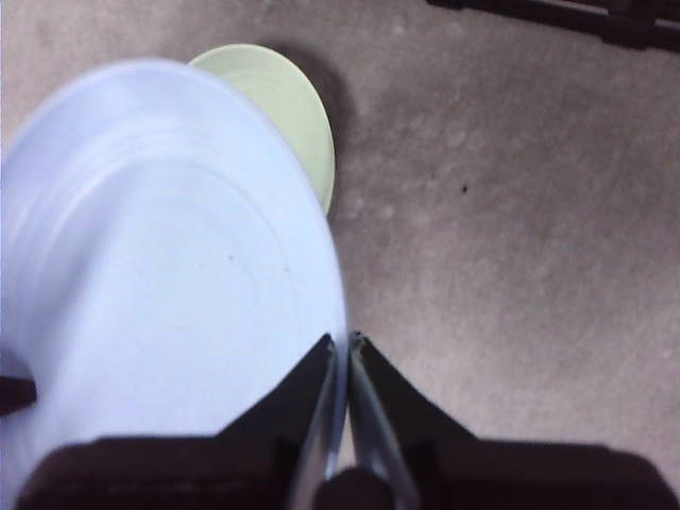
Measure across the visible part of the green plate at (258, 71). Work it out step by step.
Actual size ≈ 12.9 cm
Edge pixels: (225, 45), (334, 164)
Size in the image = √((334 − 225)² + (164 − 45)²) = 161 px
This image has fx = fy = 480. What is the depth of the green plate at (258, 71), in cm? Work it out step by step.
Distance from the camera = focal length × actual size ÷ size in the image = 480 × 12.9 ÷ 161 = 38.5 cm
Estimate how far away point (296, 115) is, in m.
0.37
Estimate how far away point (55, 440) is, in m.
0.20
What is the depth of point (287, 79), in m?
0.36
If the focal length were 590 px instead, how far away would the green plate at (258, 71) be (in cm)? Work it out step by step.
Distance from the camera = focal length × actual size ÷ size in the image = 590 × 12.9 ÷ 161 = 47.3 cm
